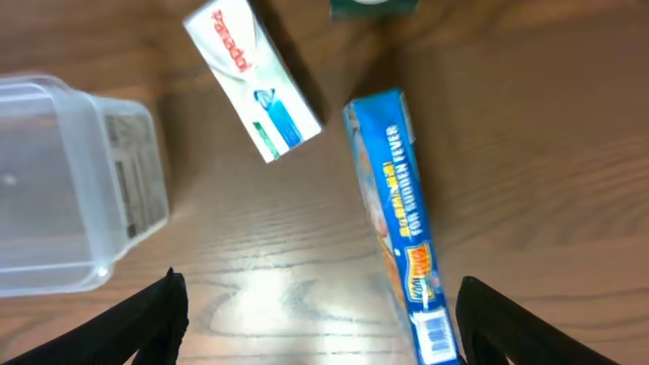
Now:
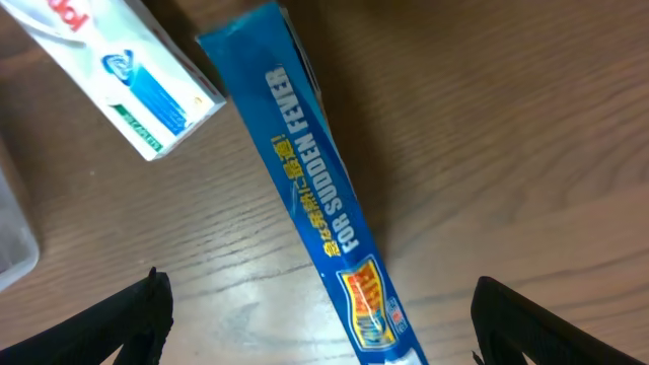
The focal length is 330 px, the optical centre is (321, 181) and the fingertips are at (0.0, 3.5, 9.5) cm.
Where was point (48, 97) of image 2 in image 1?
[201, 108]
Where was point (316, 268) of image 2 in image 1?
[389, 245]
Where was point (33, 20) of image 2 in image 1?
[216, 62]
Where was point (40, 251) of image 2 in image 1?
[169, 215]
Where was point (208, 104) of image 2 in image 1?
[315, 131]
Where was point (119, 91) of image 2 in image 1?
[260, 114]
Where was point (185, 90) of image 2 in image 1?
[304, 120]
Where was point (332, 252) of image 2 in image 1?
[404, 234]
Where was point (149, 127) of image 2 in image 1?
[274, 140]
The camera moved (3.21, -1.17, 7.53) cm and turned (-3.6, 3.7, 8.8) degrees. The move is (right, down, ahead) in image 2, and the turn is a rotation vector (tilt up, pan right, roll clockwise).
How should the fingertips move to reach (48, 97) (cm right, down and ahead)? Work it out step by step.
In image 1: (201, 108)
Lens distortion: small
Corrected for the turn = (201, 108) rotated by (3.6, -3.7, -8.8) degrees = (162, 106)
Parallax in x = 162 - 48 = 114 px
Pixels from centre = 162 - 321 = -159 px
Depth = (focal length × move right - pixels from centre × move ahead) / parallax = (330 × 3.21 - (-159) × 7.53) / 114 = (1059.3 - (-1197.27)) / 114 = 2256.57 / 114 = 19.8 cm
Right of the camera ≈ -16.6 cm
Down from the camera ≈ -5.1 cm
From the fingertips = (right, down, depth) - fingertips = (-16.6, -5.1, 19.8) - (0.0, 3.5, 9.5) = (-16.6, -8.6, 10.3) cm
If I closed now, would that point be between the fingertips? no
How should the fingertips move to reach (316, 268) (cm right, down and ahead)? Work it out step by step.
In image 1: (389, 245)
Lens distortion: small
Corrected for the turn = (389, 245) rotated by (3.6, -3.7, -8.8) degrees = (374, 214)
Parallax in x = 374 - 316 = 58 px
Pixels from centre = 374 - 321 = 53 px
Depth = (focal length × move right - pixels from centre × move ahead) / parallax = (330 × 3.21 - 53 × 7.53) / 58 = (1059.3 - 399.09) / 58 = 660.21 / 58 = 11.4 cm
Right of the camera = (x - centre x) × depth / focal length = (316 - 321) × 11.4 / 330 = -0.2 cm
Down from the camera = (y - centre y) × depth / focal length = (268 - 181) × 11.4 / 330 = 3.0 cm
From the fingertips = (right, down, depth) - fingertips = (-0.2, 3.0, 11.4) - (0.0, 3.5, 9.5) = (-0.2, -0.5, 1.9) cm
If I closed now, would that point be between the fingertips? no
